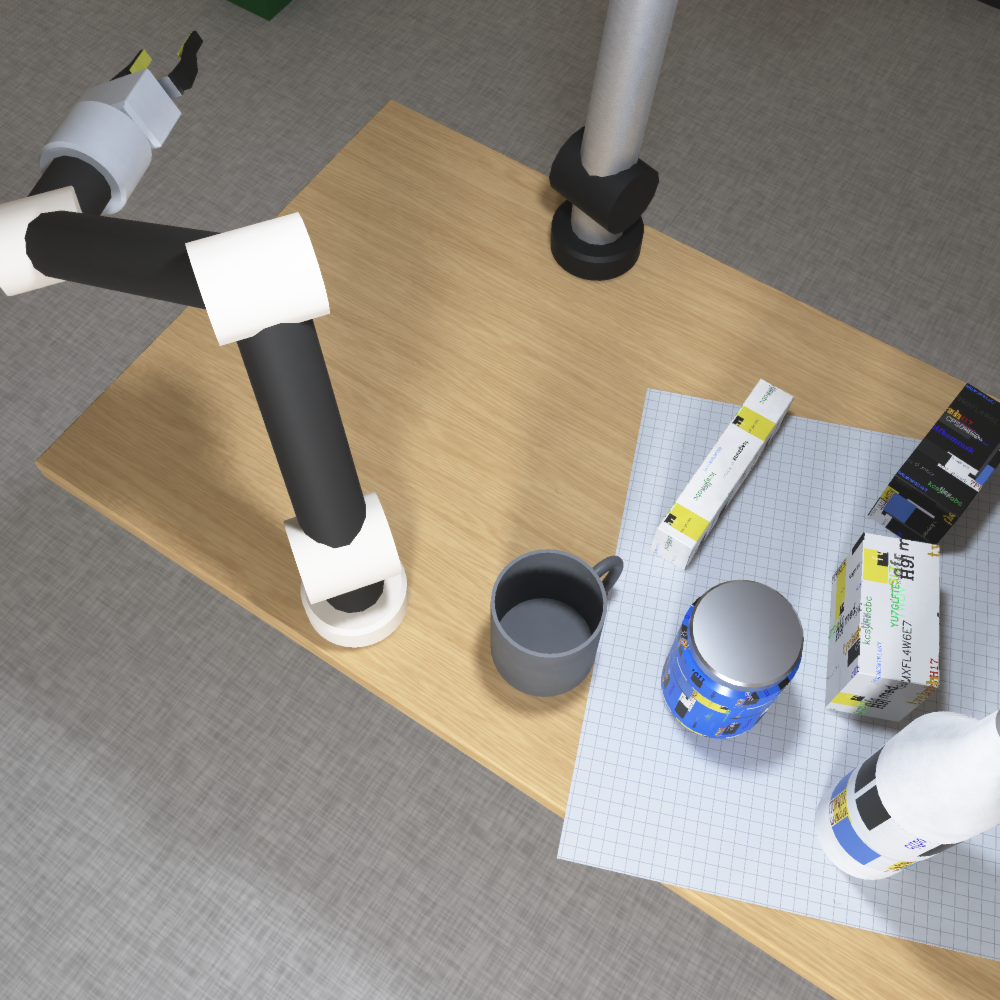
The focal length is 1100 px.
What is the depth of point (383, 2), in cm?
225.1
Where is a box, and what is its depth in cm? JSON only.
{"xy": [884, 628], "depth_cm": 82.6}
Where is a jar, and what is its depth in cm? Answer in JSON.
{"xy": [731, 658], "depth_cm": 77.3}
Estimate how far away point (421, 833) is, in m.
1.489
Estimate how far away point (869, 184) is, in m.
2.035
